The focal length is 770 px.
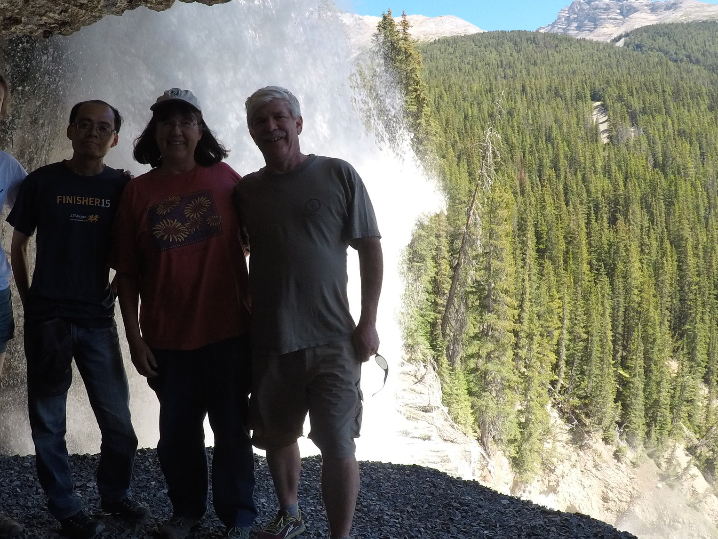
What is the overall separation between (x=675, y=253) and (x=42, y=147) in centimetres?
6118

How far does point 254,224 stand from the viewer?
12.0 feet

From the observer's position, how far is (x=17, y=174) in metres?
3.63

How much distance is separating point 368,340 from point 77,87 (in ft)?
36.7

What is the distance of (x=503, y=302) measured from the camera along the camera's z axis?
42.4m

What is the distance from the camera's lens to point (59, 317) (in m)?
3.60

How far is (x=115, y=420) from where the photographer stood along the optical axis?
381 centimetres

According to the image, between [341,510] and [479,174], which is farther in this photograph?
[479,174]

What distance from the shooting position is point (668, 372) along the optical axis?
54.5 meters

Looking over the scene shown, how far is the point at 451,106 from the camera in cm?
6520

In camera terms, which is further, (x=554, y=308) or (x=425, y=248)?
(x=554, y=308)

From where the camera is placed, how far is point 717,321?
62.1m

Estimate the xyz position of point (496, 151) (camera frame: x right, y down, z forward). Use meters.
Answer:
(10.11, -8.76, 58.85)

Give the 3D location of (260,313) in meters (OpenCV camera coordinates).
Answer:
(-0.47, 0.21, 3.64)

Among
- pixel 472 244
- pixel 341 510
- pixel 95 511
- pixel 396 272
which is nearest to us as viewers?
pixel 341 510

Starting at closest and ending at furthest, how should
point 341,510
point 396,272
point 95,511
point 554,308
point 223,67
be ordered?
point 341,510 < point 95,511 < point 223,67 < point 396,272 < point 554,308

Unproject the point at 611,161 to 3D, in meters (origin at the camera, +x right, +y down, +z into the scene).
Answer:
(22.93, -9.81, 73.13)

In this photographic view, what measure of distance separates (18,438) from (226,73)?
950 cm

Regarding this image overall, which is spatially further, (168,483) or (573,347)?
(573,347)

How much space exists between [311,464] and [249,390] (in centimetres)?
273

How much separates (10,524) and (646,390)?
172ft

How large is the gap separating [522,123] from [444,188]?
118ft

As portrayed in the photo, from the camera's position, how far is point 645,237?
6484 cm
